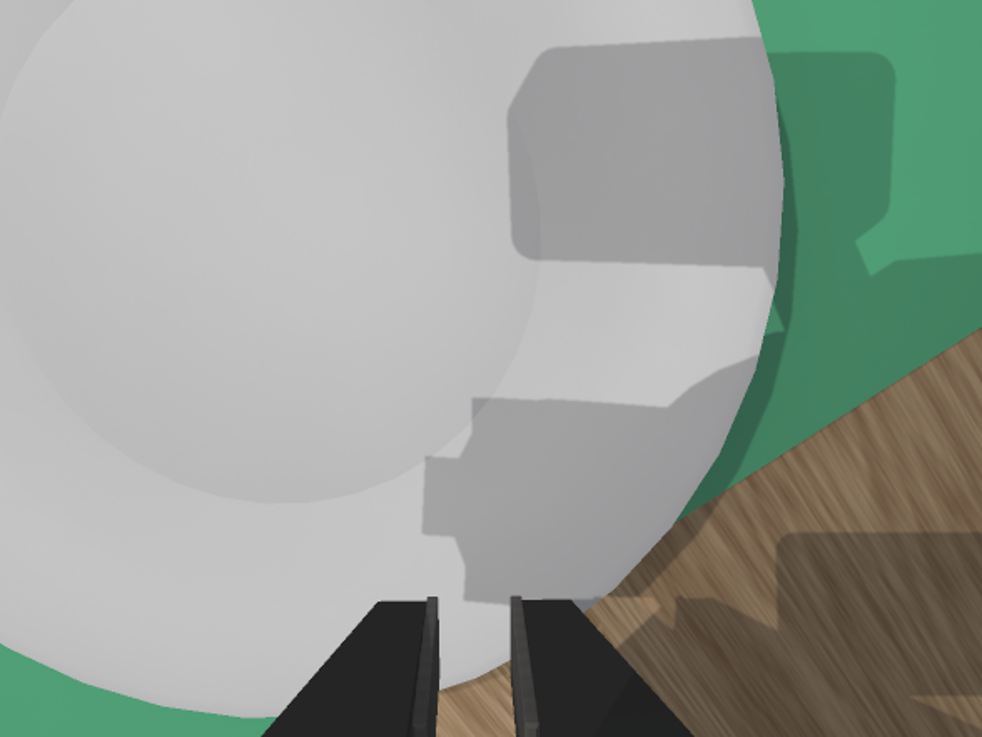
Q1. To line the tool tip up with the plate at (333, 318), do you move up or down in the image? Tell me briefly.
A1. Looks like up.

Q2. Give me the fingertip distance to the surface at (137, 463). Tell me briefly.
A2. Approximately 0.116 metres.

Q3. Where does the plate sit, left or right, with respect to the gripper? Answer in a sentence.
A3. The answer is left.

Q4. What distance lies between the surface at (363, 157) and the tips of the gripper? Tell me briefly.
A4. 0.110 metres.

